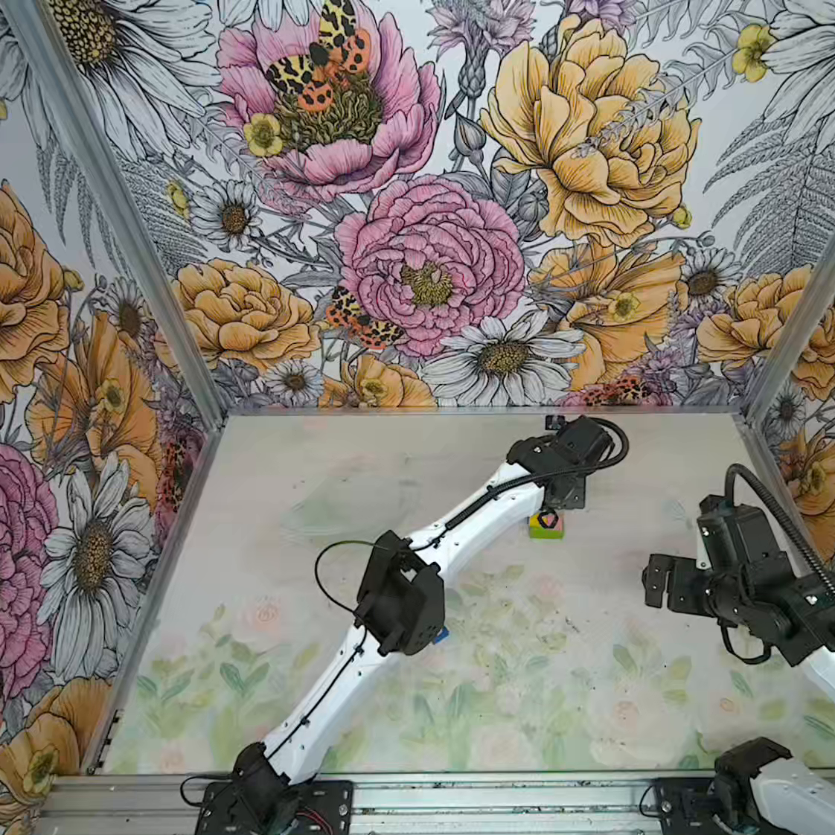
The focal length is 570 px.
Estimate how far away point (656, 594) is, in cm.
71.0
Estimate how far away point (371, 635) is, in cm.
64.9
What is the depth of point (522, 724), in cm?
82.9
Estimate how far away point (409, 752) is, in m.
0.81
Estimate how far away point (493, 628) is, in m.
0.94
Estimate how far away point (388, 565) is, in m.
0.62
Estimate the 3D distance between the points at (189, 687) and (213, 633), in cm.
8.6
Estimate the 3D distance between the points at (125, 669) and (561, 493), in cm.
77.3
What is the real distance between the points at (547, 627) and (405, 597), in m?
0.36
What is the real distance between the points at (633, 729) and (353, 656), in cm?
44.6
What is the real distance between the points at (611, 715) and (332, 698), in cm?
42.9
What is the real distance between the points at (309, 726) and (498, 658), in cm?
33.7
